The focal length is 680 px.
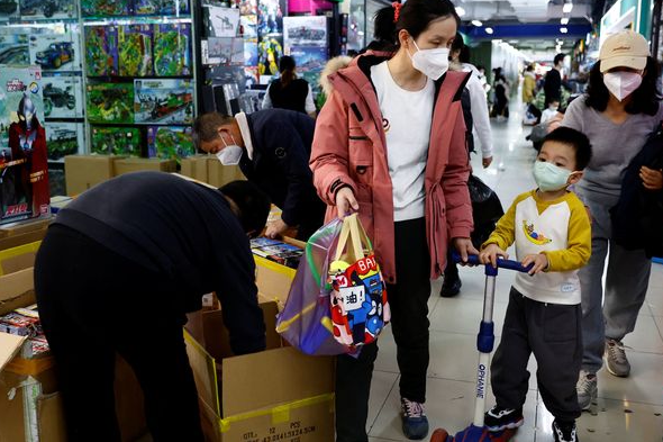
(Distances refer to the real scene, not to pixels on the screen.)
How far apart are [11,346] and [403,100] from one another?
1441 mm

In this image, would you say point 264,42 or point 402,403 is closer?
point 402,403

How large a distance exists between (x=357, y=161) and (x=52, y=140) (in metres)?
5.15

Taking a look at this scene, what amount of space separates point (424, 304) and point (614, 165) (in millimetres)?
1002

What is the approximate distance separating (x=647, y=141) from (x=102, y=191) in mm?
2036

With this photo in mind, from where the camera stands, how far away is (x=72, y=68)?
6.35 m

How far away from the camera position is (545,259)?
220 cm

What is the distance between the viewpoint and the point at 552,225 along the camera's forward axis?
2375 mm

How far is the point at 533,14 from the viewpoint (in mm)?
24320

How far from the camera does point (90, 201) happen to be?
6.43 ft

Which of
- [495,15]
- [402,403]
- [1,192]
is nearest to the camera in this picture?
[402,403]

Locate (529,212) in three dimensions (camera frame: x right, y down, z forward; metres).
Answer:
(0.70, -0.03, 2.44)

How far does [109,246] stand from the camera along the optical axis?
1887 millimetres

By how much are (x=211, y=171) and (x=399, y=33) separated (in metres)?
3.54

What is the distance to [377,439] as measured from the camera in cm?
266

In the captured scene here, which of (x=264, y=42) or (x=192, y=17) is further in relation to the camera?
(x=264, y=42)

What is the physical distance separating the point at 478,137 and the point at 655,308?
58.3 inches

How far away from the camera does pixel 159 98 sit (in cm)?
615

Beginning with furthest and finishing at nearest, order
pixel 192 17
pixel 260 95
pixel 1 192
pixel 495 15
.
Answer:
pixel 495 15, pixel 260 95, pixel 192 17, pixel 1 192

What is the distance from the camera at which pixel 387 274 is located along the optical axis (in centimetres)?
231

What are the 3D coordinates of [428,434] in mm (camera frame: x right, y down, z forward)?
(381, 838, 2696)

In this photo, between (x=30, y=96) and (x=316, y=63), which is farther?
(x=316, y=63)

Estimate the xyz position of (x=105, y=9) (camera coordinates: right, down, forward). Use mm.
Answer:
(-2049, -1912, 6121)
